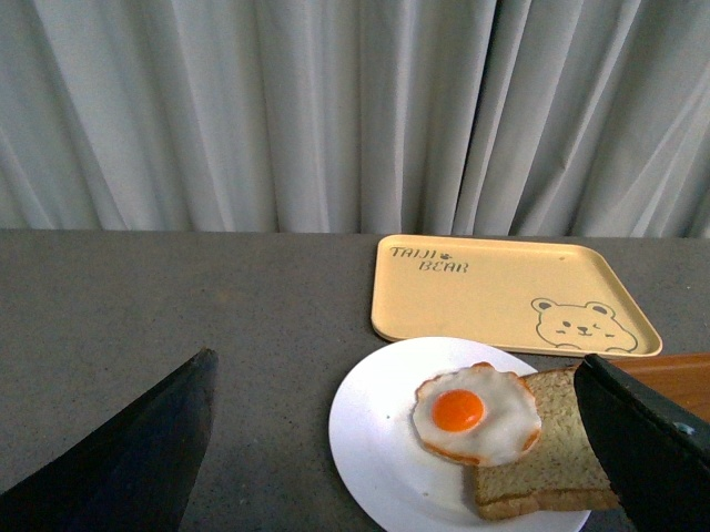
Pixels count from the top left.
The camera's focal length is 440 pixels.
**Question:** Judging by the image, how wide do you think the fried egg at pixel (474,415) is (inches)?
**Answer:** Width-wise, the fried egg at pixel (474,415) comes in at 3.7 inches.

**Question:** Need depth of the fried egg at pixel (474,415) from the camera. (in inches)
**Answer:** From the lens, the fried egg at pixel (474,415) is about 13.7 inches away.

